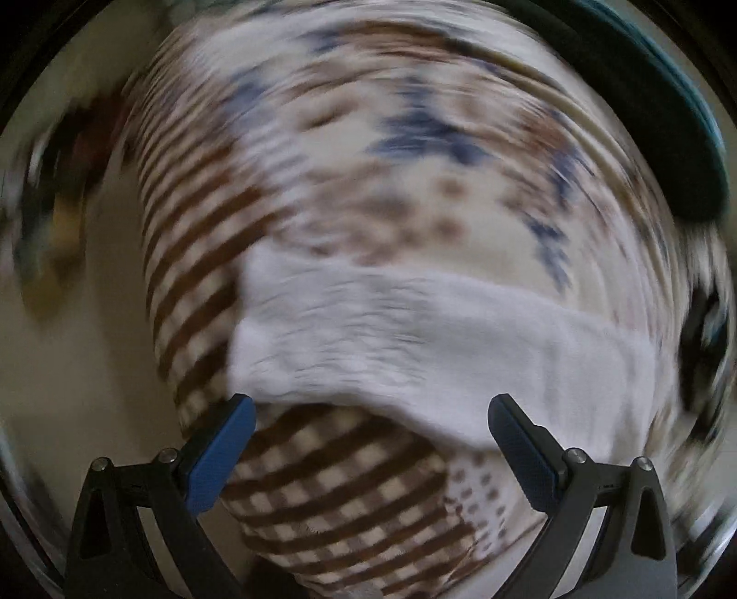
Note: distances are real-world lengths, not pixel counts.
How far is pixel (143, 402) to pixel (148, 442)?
4.1in

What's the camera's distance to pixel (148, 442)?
19.1in

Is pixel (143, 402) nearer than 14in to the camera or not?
no

